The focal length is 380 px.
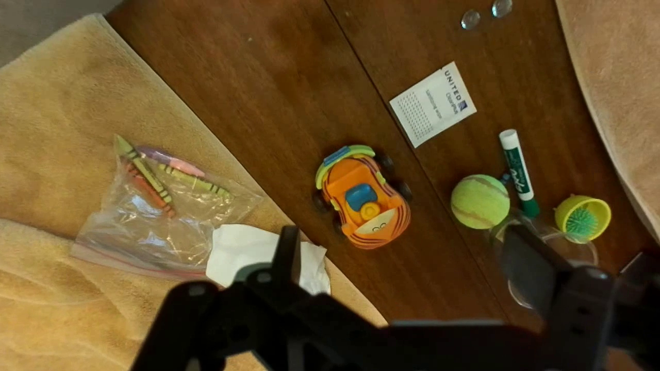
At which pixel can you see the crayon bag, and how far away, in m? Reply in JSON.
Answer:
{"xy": [155, 232], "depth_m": 0.415}

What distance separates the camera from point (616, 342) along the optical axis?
114 mm

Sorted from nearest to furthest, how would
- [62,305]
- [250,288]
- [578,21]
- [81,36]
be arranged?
1. [250,288]
2. [81,36]
3. [578,21]
4. [62,305]

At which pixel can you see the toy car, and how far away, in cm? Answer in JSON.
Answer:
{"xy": [366, 203], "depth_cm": 40.7}

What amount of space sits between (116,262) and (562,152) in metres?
0.526

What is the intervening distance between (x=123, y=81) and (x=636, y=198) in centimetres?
61.0

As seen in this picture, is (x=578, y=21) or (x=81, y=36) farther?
(x=578, y=21)

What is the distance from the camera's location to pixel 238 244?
16.74 inches

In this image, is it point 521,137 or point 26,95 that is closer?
point 26,95

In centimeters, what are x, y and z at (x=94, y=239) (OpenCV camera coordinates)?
(-24.7, 5.4, 39.5)

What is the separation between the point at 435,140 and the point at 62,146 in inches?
15.96

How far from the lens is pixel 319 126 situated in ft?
1.375

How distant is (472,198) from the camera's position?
419mm

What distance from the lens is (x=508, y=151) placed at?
17.28 inches

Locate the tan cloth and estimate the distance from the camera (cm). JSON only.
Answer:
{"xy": [52, 129], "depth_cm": 39.1}

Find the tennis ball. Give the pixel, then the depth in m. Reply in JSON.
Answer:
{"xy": [479, 201], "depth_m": 0.416}

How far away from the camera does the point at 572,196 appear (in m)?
0.477

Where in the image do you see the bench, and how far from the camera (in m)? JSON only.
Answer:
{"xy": [232, 67], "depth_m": 0.389}

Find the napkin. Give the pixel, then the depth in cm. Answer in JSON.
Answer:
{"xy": [245, 249], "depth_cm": 42.5}

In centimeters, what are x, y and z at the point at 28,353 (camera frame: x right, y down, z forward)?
(-39.3, 21.5, 49.1)

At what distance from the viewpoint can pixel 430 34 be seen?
39.1cm

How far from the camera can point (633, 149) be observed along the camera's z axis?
18.00 inches

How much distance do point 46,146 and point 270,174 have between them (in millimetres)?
234
